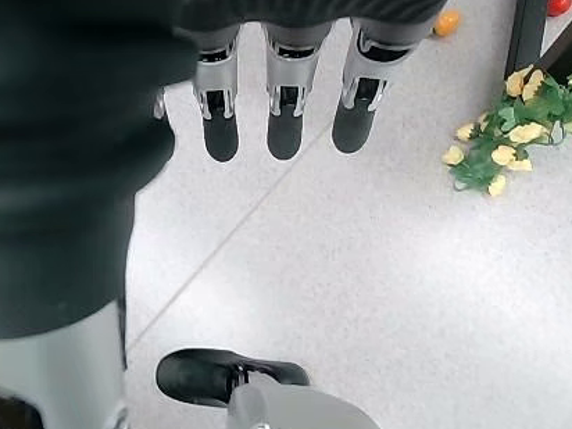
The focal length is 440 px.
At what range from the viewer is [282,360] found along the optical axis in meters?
0.554

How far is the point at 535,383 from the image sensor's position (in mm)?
538

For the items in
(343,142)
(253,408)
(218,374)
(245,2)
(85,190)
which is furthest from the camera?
(218,374)

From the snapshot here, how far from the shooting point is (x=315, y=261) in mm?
591

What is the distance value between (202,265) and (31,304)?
21.64 inches

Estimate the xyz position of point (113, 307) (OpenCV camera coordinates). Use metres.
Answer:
(-0.028, 0.015, 0.067)

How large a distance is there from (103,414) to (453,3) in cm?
74.6

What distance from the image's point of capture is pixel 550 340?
0.551 metres

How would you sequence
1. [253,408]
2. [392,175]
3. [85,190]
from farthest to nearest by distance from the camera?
[392,175]
[253,408]
[85,190]

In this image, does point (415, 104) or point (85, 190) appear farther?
point (415, 104)

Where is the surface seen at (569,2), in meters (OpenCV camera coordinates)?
(0.366, -0.274, 0.661)

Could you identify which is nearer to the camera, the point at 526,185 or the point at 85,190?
the point at 85,190

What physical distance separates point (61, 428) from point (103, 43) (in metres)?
0.060

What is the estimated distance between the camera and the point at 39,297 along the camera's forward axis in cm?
5.6

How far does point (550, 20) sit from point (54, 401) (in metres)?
0.768

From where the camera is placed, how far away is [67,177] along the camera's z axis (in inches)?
2.06

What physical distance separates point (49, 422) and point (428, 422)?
55.1 cm

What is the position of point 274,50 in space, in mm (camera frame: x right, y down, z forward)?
(-5, -57, 163)

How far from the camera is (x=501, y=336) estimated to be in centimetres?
55.5

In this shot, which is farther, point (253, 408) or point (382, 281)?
point (382, 281)

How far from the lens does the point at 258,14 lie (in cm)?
9.4

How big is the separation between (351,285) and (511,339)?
0.630 feet

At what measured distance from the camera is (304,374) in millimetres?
543
